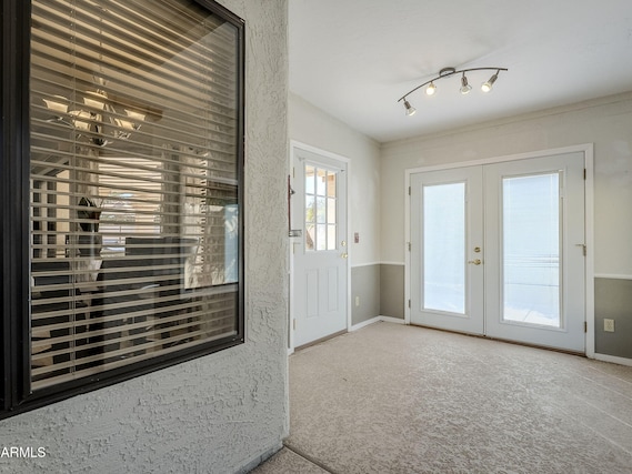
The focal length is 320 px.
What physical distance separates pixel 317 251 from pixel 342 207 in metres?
0.70

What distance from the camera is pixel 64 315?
1061 millimetres

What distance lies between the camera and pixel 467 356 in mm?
3140

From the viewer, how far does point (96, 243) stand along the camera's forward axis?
3.77ft

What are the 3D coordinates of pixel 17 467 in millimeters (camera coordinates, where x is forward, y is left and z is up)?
(931, 854, -661)

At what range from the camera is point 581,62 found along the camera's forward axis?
247 centimetres

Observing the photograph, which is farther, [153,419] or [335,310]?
[335,310]

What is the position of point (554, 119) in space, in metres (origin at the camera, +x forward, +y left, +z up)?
(3.27, -2.47, 1.22)

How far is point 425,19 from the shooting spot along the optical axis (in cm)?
203

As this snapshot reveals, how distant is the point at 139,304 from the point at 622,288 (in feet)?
12.9

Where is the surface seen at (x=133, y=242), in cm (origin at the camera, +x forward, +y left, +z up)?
(125, 70, -2)

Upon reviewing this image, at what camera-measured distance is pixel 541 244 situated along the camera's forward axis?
3317 millimetres

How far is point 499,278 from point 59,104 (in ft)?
12.9

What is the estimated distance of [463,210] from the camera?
12.6 feet

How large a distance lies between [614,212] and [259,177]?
3376mm

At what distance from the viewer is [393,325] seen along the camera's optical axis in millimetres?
4233

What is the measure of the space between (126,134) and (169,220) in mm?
360

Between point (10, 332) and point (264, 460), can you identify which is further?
point (264, 460)

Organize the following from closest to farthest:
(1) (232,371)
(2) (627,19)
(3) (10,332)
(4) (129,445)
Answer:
(3) (10,332) < (4) (129,445) < (1) (232,371) < (2) (627,19)

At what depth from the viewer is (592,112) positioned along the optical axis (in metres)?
3.08

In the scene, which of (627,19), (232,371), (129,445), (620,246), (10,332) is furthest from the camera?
(620,246)

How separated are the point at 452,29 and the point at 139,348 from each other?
255 cm
